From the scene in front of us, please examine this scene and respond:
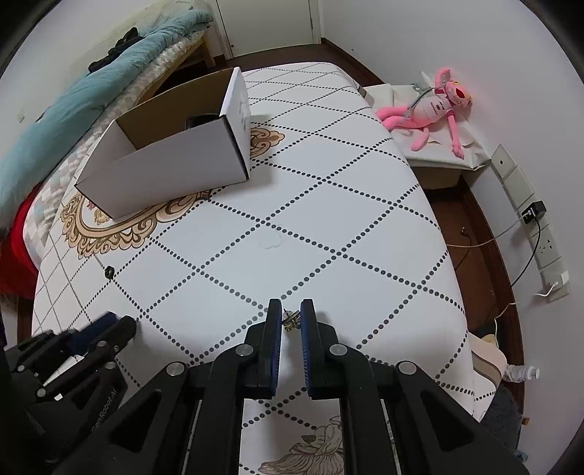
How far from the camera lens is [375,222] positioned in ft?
0.524

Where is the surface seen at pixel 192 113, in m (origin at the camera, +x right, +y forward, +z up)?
(-0.118, 0.217, 0.162)

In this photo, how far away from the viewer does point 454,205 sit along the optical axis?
2.054 ft

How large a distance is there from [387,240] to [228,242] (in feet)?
0.389

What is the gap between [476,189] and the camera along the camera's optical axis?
52.4 centimetres

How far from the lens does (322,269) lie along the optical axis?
0.494 feet

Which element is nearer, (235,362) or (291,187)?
(235,362)

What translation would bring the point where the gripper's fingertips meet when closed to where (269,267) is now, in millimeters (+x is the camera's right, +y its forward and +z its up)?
(-16, 26, 23)

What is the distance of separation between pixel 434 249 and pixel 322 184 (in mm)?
104

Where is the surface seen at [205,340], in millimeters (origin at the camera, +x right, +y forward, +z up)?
(-59, 139, -64)

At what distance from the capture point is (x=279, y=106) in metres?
0.242

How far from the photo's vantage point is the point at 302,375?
12.3 cm

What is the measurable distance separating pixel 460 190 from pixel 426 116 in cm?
28.6

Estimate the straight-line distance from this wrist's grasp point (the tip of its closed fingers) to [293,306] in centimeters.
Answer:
1.3

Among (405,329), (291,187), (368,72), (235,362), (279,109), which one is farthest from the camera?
(368,72)

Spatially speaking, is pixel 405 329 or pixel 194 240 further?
pixel 194 240

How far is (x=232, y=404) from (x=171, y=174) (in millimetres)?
180

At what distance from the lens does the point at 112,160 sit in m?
0.193

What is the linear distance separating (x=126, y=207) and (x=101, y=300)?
100 millimetres

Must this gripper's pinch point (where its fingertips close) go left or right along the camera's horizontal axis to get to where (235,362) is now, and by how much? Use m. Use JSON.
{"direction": "left", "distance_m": 0.019}

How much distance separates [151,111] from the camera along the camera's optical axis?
19.8 centimetres

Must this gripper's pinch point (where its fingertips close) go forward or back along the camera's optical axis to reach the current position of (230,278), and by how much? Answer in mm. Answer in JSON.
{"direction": "forward", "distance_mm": 27}

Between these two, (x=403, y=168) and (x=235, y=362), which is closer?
(x=235, y=362)

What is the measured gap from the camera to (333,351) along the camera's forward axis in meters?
0.072

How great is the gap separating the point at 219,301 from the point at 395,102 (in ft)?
2.691

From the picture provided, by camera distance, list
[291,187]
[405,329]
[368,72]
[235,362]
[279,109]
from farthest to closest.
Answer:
[368,72] → [279,109] → [291,187] → [405,329] → [235,362]

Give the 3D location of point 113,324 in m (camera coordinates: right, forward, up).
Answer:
(-0.144, 0.133, -0.062)
